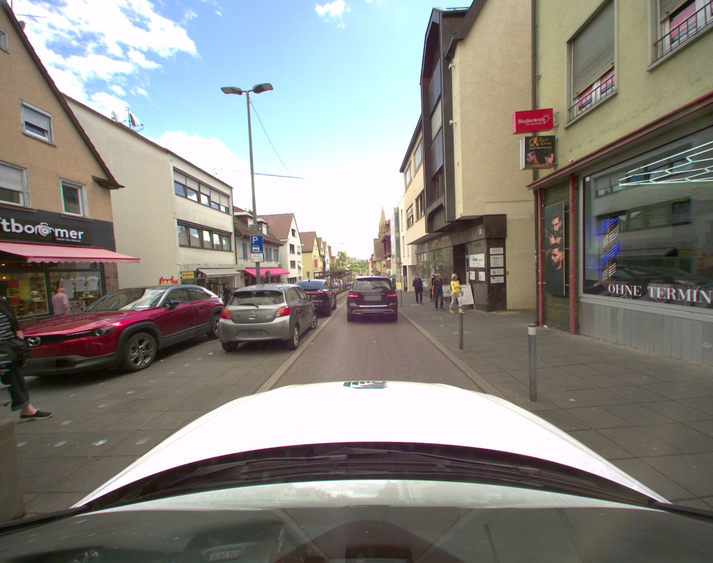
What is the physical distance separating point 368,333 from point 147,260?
1778cm

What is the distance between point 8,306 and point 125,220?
62.9 ft

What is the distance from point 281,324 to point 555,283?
6410 mm

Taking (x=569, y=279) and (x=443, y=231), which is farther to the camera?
(x=443, y=231)

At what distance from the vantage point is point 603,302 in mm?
5204

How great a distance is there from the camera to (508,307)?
33.7 ft

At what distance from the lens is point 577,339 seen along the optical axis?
5.46 m

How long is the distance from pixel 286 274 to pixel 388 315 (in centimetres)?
3381

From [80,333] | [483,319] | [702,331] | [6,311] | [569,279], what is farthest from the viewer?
[483,319]

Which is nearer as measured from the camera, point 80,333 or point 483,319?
point 80,333

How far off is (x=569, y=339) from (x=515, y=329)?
148 cm

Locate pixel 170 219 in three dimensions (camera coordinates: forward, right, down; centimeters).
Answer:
(1748, -1251, -390)

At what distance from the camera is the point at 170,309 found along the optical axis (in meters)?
5.64

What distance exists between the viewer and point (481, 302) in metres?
11.1

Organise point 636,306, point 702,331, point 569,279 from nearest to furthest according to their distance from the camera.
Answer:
point 702,331 < point 636,306 < point 569,279

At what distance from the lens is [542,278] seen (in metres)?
6.96

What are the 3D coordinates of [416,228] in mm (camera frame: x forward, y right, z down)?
(18916, 3865, -3569)

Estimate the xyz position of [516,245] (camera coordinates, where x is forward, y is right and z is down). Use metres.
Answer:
(10.16, 5.89, -1.29)

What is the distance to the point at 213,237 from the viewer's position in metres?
22.8

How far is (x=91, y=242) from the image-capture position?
12.1 meters

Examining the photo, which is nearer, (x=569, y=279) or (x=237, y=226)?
(x=569, y=279)

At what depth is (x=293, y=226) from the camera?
45415mm

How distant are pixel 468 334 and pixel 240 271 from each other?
2472cm
